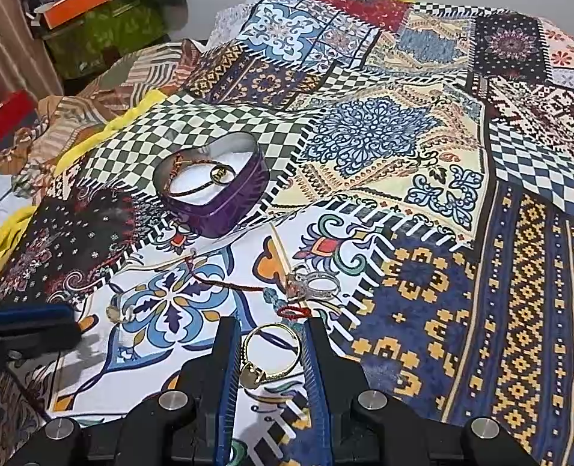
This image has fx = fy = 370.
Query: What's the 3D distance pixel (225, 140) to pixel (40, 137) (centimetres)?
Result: 81.6
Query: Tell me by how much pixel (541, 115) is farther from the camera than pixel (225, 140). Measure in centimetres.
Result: 6.0
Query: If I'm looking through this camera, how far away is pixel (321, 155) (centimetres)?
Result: 32.7
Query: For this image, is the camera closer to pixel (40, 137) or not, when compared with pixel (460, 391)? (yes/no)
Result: no
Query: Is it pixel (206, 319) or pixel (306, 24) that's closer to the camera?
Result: pixel (206, 319)
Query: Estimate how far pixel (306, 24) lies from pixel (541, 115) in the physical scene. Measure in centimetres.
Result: 39.6
